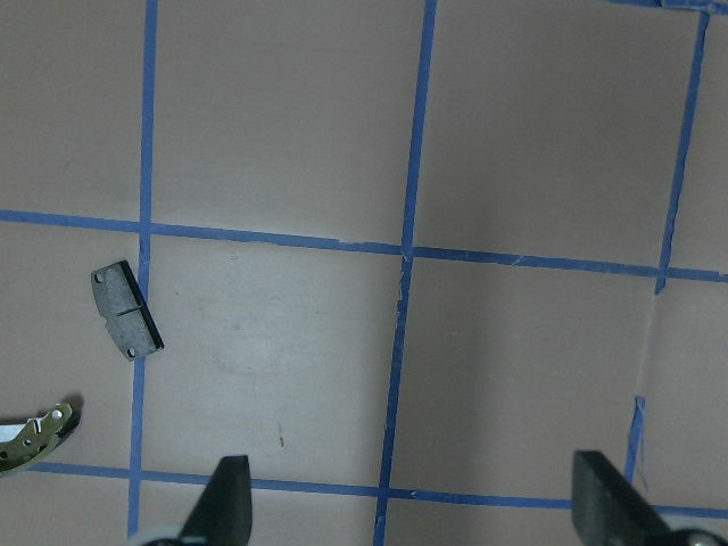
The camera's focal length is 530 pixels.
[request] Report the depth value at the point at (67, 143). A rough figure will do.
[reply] 0.47 m
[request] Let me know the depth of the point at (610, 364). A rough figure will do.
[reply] 0.51 m
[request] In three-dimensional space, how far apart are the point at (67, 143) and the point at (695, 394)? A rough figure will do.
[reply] 0.63 m
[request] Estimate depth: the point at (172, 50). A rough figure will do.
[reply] 0.46 m
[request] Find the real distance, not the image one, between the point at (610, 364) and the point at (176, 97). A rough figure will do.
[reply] 0.47 m
